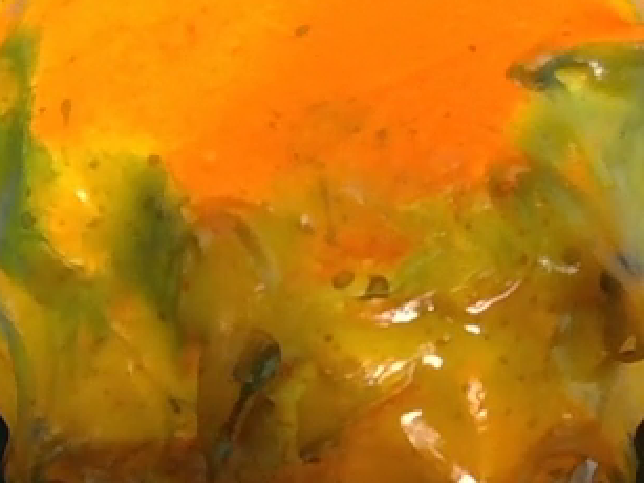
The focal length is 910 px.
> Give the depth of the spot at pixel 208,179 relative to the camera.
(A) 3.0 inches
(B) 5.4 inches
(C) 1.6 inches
A
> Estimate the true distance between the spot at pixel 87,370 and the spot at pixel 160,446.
0.4 inches.
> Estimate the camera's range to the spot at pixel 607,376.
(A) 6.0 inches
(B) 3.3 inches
B
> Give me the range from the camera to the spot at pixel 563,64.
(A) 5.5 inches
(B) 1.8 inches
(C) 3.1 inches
C
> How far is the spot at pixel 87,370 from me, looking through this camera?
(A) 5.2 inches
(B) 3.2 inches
B
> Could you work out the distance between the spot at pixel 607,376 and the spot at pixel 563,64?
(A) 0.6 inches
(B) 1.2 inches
B
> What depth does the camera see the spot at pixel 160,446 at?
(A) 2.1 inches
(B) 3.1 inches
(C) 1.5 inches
B
